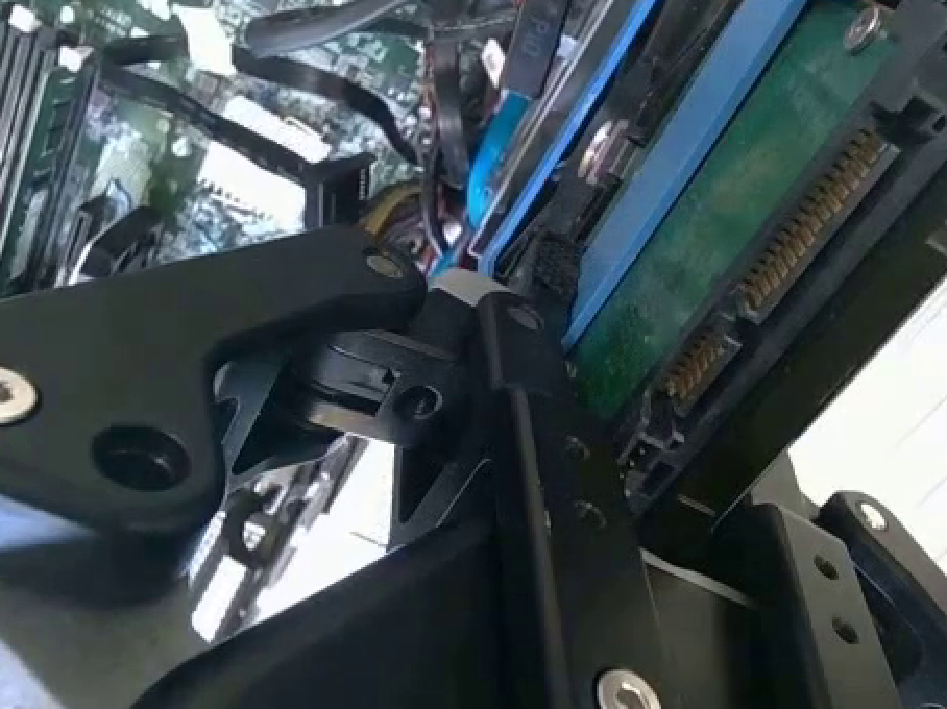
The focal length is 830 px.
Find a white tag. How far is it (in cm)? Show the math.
Position in the image: (209, 42)
Opposite edges: (198, 10), (217, 73)
Span in pixels = √((217 - 198)² + (73 - 10)²) = 66 px
Physical span ≈ 1.8 cm
Distance = focal length × physical span / span in pixels = 830 × 1.8 / 66 = 22.6 cm
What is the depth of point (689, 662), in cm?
8.1
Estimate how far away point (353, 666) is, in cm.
6.4
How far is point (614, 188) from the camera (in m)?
0.14
